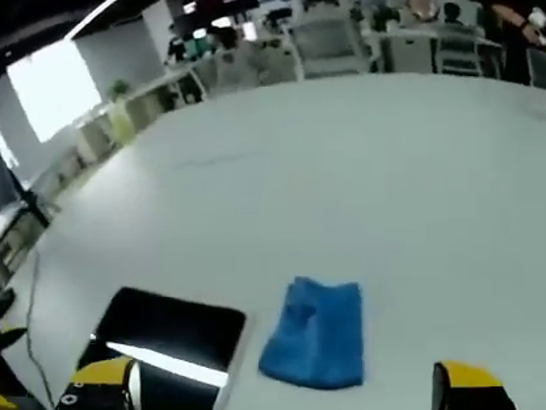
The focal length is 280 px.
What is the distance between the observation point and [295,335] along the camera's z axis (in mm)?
241

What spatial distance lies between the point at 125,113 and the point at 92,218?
3.39m

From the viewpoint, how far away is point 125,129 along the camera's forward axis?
11.263 ft

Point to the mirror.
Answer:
(167,342)

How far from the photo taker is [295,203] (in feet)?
1.38

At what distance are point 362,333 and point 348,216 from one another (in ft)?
0.57

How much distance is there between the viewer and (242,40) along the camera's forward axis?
7.732 feet

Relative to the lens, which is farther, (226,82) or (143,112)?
(143,112)

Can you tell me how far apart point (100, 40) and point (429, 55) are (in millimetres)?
5523

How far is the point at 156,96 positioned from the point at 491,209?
14.137 feet

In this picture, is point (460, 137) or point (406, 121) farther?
point (406, 121)

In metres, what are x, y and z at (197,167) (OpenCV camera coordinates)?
(-0.172, -0.089, 0.619)

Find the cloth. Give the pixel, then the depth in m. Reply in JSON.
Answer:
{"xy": [316, 333], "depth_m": 0.235}

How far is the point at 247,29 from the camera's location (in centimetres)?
255.8

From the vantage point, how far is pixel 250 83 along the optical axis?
2.16 metres

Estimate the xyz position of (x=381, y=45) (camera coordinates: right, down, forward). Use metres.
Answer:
(1.025, -1.578, 2.220)

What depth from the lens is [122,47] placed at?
4458 mm

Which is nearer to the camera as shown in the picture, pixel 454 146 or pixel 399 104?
pixel 454 146

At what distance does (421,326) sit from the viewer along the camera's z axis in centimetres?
22.3
